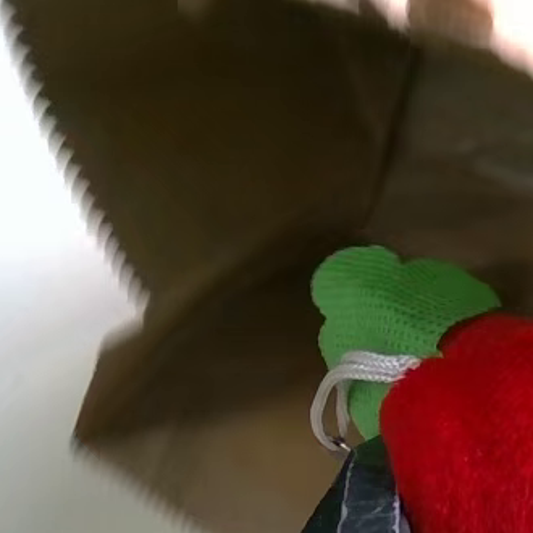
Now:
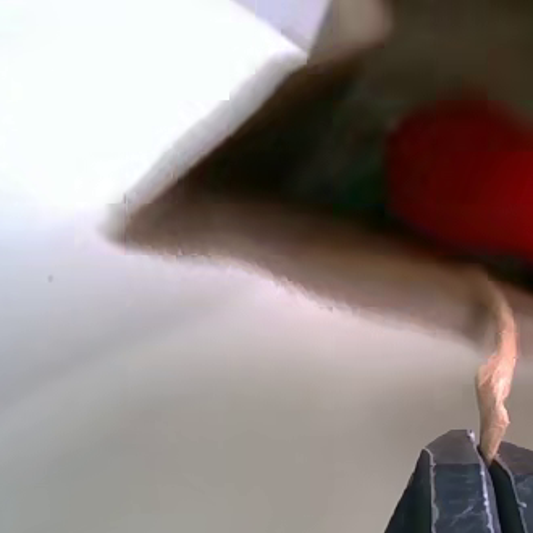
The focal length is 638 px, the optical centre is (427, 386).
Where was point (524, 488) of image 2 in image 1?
on the gripper
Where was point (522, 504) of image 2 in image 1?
on the gripper
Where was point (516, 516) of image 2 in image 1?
on the gripper
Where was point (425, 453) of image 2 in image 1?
on the gripper
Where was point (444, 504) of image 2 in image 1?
on the gripper
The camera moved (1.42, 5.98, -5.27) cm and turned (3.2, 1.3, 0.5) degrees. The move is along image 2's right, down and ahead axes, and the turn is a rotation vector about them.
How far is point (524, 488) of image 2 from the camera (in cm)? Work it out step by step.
In image 1: it moves with the camera, so can't triangulate
Depth by eye: about 7.4 cm
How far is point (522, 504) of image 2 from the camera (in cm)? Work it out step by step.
In image 1: it moves with the camera, so can't triangulate
Depth by eye: about 7.1 cm
